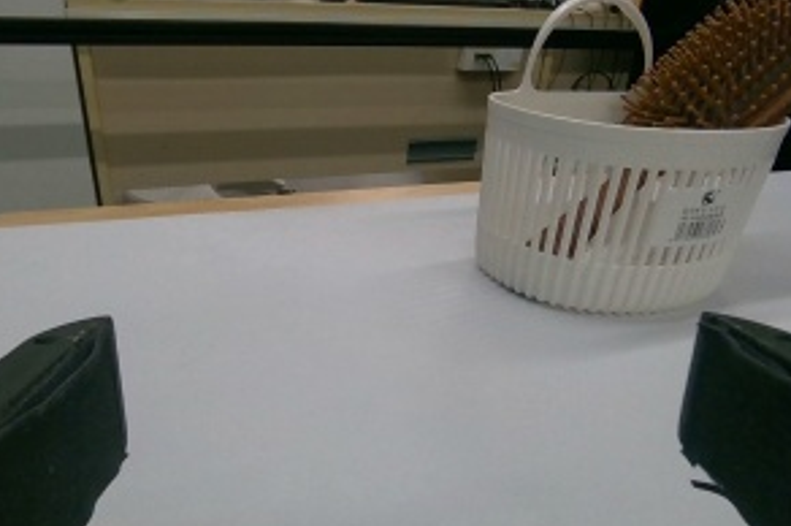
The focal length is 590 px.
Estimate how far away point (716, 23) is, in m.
0.344
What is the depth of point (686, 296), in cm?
32.0
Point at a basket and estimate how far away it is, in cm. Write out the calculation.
Location: (616, 201)
Edge pixels: (488, 109), (746, 222)
Span in pixels = √((746 − 488)² + (222 − 109)²) = 282 px
True span ≈ 14.7 cm
Depth = focal length × true span / span in pixels = 590 × 14.7 / 282 = 30.8 cm
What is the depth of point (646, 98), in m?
0.355
